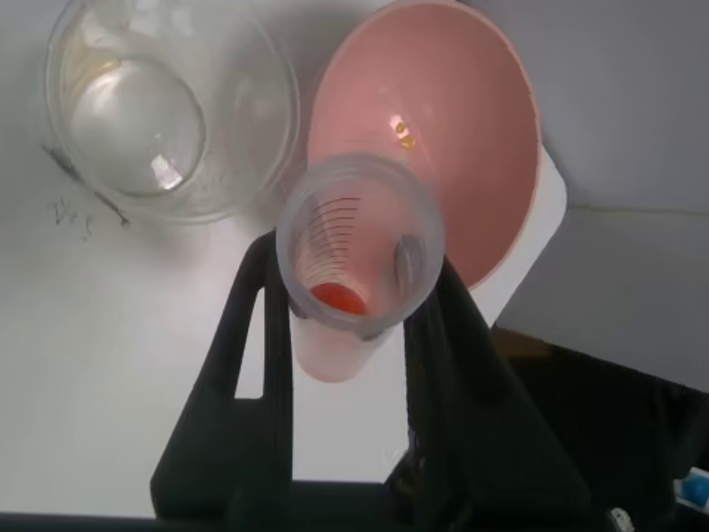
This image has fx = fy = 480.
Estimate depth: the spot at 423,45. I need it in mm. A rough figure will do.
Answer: 263 millimetres
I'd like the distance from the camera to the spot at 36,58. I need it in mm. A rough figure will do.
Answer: 204 millimetres
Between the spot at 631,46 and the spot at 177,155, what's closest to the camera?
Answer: the spot at 177,155
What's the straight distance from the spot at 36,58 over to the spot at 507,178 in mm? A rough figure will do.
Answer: 255 millimetres
